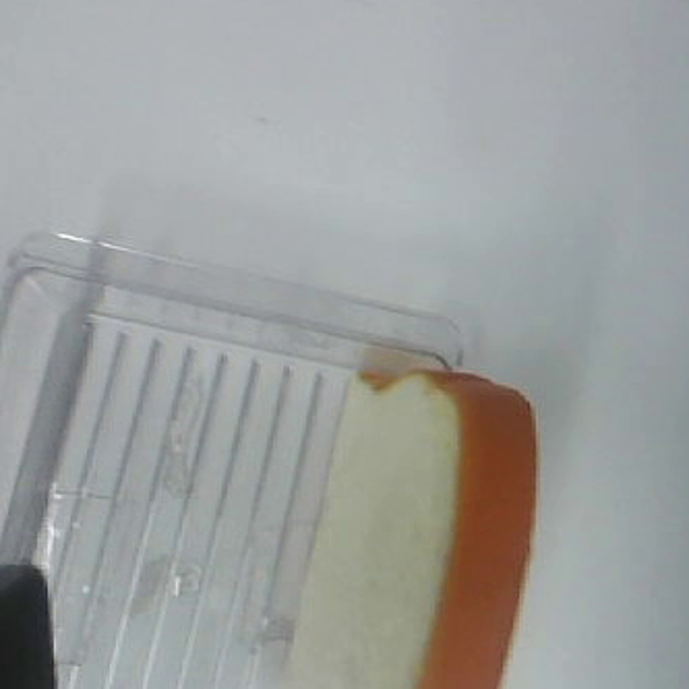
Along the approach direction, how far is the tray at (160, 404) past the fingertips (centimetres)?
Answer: around 21.6 centimetres
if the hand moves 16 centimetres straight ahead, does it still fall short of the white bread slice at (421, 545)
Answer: no
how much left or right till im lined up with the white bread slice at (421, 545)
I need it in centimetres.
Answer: left by 0.4 centimetres
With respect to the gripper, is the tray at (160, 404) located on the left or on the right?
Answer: left
